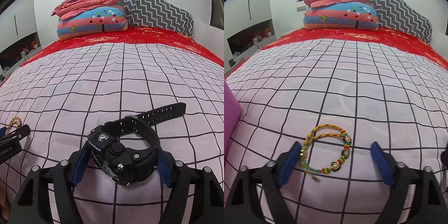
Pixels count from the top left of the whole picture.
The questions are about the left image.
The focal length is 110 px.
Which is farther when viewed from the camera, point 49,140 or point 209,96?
point 209,96

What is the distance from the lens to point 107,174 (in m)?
0.10

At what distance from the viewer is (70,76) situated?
0.758 feet

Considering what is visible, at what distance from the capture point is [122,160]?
0.07 m

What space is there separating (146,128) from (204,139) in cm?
9.1

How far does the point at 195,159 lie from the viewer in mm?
87

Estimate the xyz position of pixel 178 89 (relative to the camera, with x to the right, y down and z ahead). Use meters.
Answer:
(0.127, -0.045, 0.171)

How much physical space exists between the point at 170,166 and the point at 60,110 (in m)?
0.17

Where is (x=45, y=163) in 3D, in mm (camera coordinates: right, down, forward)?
(-87, 63, 104)

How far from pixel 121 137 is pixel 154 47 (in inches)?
16.69

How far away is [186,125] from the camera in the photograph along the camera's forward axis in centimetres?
11.9

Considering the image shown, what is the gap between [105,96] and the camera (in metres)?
0.17

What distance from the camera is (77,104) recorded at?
0.536 feet

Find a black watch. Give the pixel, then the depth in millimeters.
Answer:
(121,158), 74 millimeters

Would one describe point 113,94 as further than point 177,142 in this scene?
Yes

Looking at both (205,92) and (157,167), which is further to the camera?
(205,92)

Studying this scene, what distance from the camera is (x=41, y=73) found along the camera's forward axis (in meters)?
0.28

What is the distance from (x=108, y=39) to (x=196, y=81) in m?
0.53

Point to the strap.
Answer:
(162, 112)
